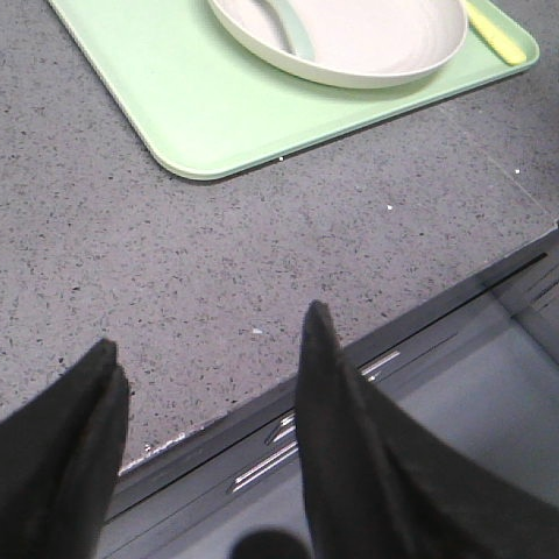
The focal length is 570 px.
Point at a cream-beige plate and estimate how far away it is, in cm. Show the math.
Position in the image: (344, 43)
Edges: (242, 44), (461, 44)
Size in the image = 461 − 242 = 219 px
Physical size ≈ 17.5 cm
Depth = focal length × physical size ÷ size in the image = 570 × 17.5 ÷ 219 = 45.5 cm
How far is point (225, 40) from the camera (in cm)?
44.8
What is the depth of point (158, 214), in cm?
34.8
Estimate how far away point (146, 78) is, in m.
0.410
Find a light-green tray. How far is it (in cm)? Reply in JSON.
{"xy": [212, 110], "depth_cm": 40.3}
